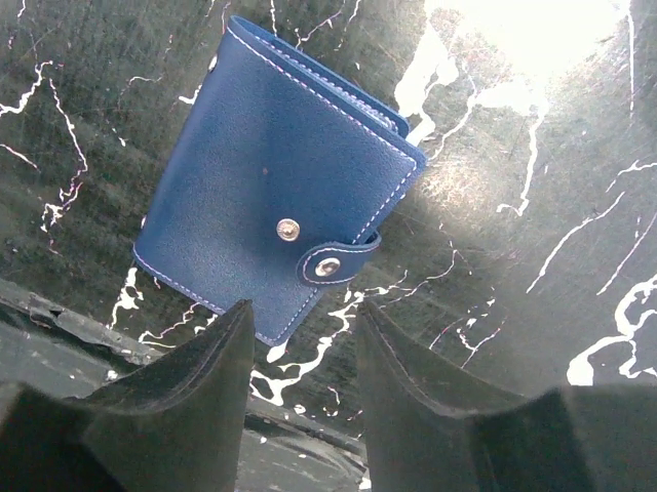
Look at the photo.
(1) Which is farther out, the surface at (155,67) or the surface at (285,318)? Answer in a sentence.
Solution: The surface at (285,318) is further.
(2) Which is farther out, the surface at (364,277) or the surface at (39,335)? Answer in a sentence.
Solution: The surface at (39,335) is further.
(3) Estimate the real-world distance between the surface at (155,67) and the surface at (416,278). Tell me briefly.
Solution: Estimated: 136 mm.
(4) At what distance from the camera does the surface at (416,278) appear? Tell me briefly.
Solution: About 200 mm.
